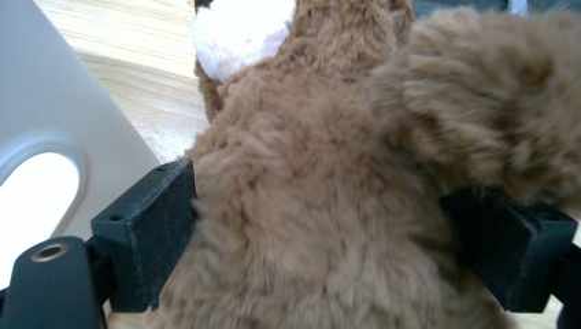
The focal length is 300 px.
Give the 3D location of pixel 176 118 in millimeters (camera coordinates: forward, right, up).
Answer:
(232, -89, 36)

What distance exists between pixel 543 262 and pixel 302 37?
100 millimetres

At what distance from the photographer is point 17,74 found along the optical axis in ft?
0.256

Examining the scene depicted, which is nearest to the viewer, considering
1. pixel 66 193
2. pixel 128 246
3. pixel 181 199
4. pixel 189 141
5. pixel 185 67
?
pixel 128 246

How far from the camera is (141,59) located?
25.6cm

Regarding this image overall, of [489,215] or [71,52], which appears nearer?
[489,215]

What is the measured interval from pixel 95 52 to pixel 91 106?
0.196m

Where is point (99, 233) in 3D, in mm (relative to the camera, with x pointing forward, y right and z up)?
(61, -39, -14)

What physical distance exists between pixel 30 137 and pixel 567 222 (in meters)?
0.136

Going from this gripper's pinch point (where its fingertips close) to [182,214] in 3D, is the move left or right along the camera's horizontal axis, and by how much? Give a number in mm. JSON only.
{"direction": "left", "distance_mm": 39}

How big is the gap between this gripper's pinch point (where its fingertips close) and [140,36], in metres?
0.245

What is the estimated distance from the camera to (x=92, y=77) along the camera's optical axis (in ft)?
0.354

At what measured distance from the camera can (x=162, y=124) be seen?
229 millimetres

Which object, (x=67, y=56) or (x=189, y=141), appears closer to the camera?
(x=67, y=56)

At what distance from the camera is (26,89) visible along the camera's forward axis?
81 millimetres

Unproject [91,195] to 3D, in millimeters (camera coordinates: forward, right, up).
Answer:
(117, -78, -12)

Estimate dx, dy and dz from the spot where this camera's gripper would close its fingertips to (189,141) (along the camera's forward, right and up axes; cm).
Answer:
(11.1, -8.4, 2.3)

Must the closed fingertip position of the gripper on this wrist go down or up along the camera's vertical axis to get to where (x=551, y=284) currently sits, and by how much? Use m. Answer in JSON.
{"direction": "down", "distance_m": 0.019}

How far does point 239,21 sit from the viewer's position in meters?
0.139

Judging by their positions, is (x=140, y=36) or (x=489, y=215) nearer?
(x=489, y=215)

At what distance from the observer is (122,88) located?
0.243 m

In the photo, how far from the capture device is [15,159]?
0.083m

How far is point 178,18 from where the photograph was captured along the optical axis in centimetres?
28.0

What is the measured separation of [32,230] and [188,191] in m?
0.059

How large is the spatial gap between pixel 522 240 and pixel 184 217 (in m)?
0.082

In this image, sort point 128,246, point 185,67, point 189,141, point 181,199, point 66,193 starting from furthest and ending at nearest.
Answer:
point 185,67
point 189,141
point 66,193
point 181,199
point 128,246

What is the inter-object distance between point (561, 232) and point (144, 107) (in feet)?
0.825
